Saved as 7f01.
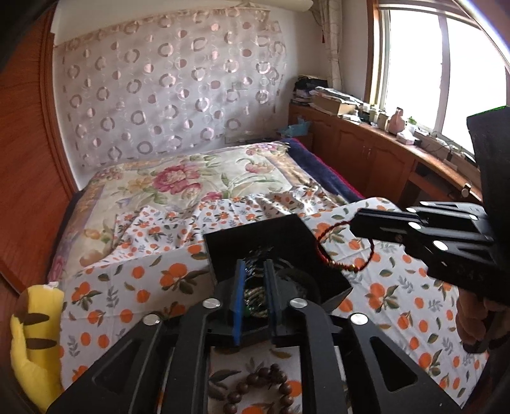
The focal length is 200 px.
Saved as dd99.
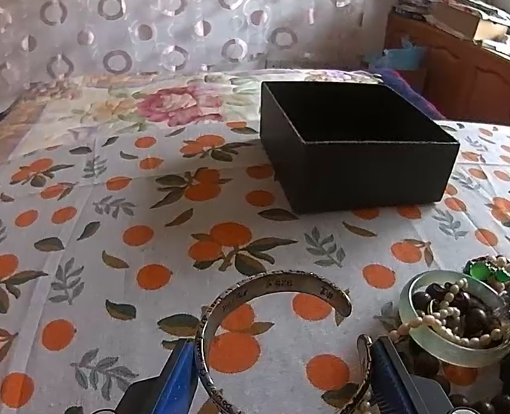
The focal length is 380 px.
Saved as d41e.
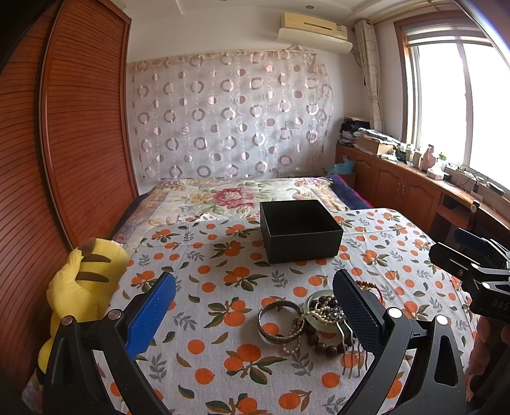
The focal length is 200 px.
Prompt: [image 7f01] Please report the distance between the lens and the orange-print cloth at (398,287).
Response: around 222mm

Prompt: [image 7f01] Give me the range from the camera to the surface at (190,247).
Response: around 282mm

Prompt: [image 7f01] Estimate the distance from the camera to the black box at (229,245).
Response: around 244mm

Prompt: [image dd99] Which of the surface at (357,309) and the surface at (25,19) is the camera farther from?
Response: the surface at (25,19)

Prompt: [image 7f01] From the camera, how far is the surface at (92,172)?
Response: around 1478mm

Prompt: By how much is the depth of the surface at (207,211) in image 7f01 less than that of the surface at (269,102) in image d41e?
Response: 1104mm

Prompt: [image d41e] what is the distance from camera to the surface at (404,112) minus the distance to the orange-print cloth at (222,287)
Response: around 1068mm

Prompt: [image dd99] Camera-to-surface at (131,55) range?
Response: around 1908mm

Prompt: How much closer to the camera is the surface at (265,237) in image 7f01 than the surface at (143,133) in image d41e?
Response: 1540mm

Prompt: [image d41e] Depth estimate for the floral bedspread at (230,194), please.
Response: around 1280mm

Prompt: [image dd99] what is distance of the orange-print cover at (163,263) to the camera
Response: around 225mm

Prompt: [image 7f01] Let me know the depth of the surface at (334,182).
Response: around 974mm

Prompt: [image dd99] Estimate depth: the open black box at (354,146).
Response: around 237mm

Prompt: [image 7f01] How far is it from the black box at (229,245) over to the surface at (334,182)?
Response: around 888mm

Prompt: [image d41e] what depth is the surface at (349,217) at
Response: around 455mm

